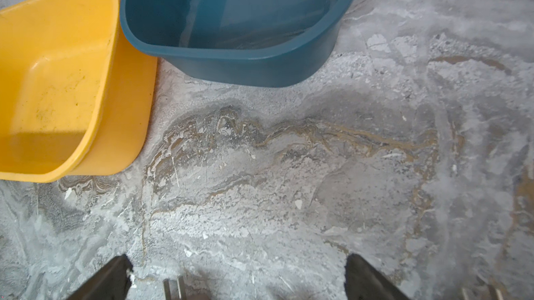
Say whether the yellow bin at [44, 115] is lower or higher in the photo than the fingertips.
Higher.
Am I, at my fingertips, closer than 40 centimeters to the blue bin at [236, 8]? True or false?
True.
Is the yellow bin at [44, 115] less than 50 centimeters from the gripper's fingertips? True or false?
True.
